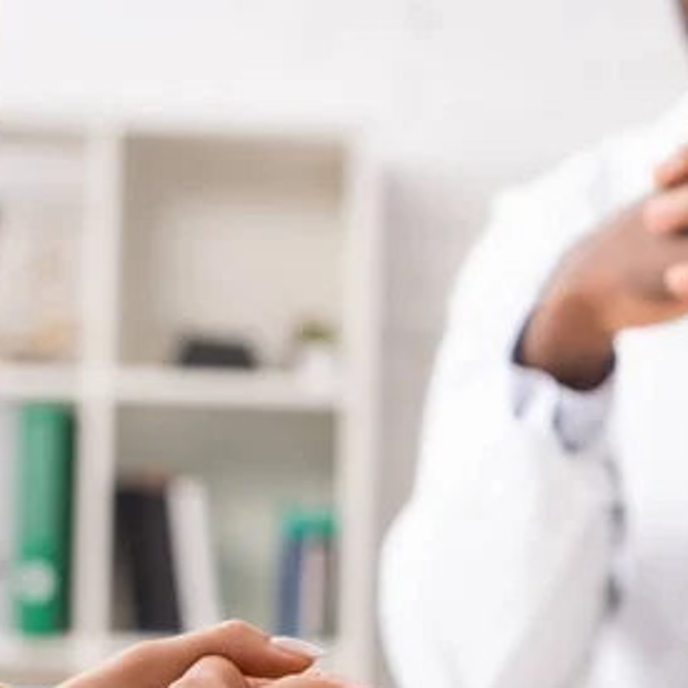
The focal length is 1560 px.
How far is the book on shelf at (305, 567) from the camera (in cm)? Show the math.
Endpoints: (308, 510), (302, 638)
Actual size ≈ 23.9 cm
Size in pixels = √((308 - 302)² + (638 - 510)²) = 128 px
Distance from the camera = focal length × actual size / size in pixels = 1560 × 23.9 / 128 = 291.3 cm
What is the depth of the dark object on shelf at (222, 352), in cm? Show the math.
Endpoints: (175, 352), (258, 357)
Actual size ≈ 15.7 cm
Size in pixels = √((258 - 175)² + (357 - 352)²) = 83 px
Distance from the camera = focal length × actual size / size in pixels = 1560 × 15.7 / 83 = 295.1 cm
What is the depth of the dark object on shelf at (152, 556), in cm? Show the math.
Endpoints: (144, 481), (148, 634)
Actual size ≈ 28.4 cm
Size in pixels = √((148 - 144)² + (634 - 481)²) = 153 px
Distance from the camera = focal length × actual size / size in pixels = 1560 × 28.4 / 153 = 289.6 cm
